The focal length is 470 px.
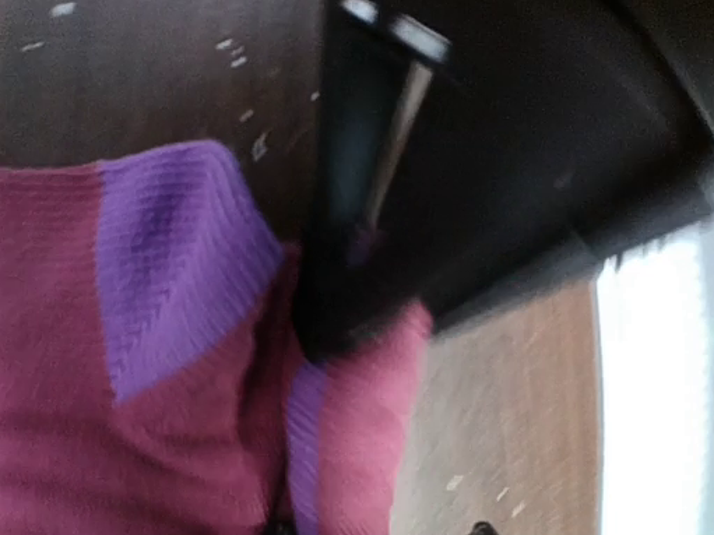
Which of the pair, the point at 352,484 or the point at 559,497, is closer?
the point at 352,484

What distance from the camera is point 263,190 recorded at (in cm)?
10.8

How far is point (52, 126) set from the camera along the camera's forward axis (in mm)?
84

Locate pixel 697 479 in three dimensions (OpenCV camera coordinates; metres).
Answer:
(0.215, 0.130, 0.220)

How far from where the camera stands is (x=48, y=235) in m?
0.080

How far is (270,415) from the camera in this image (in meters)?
0.096

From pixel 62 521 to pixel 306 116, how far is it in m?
0.109

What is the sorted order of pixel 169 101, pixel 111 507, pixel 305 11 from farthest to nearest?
pixel 305 11
pixel 169 101
pixel 111 507

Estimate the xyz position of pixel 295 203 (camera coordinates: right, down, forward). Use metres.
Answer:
(-0.015, -0.015, 0.112)

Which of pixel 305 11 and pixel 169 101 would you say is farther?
pixel 305 11

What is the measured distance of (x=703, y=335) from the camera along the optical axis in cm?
23.3

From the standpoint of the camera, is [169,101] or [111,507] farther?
[169,101]

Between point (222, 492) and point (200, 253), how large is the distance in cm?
5.0

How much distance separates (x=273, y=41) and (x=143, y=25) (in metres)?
0.034

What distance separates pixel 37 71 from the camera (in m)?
0.083

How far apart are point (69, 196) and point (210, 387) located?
0.160 feet

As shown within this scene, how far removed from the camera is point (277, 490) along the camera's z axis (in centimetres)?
9.3

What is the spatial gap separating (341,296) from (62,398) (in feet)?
0.192

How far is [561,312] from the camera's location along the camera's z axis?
15.9 cm

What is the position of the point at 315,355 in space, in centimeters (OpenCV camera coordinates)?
(-0.8, 1.7, 8.9)

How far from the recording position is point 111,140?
0.091 meters

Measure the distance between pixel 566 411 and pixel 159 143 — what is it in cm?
15.6

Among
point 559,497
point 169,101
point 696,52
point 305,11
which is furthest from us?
point 559,497
